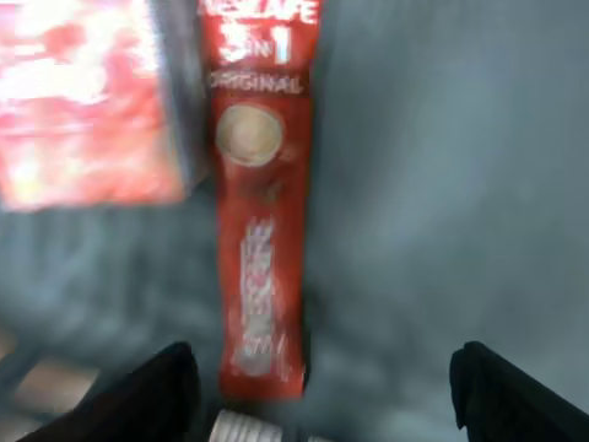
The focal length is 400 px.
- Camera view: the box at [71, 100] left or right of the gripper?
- Left for the box at [71, 100].
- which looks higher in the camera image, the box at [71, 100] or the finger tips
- The box at [71, 100] is higher in the camera image.
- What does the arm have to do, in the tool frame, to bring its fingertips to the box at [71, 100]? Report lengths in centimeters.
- The TCP reaches the box at [71, 100] after a tool-frame translation of 6.0 cm to the left, 5.7 cm up and 2.5 cm forward.
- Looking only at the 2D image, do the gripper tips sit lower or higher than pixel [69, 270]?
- In the 2D image, the gripper tips appear lower than pixel [69, 270].
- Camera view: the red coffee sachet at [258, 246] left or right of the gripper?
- Left for the red coffee sachet at [258, 246].
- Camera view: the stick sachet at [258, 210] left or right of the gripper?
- Left for the stick sachet at [258, 210].
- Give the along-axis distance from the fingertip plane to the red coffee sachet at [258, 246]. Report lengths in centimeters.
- Roughly 4.0 cm.
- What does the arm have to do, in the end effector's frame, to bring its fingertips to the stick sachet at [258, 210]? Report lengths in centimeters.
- Move the gripper 2.0 cm to the left, 2.3 cm up and 3.9 cm forward.
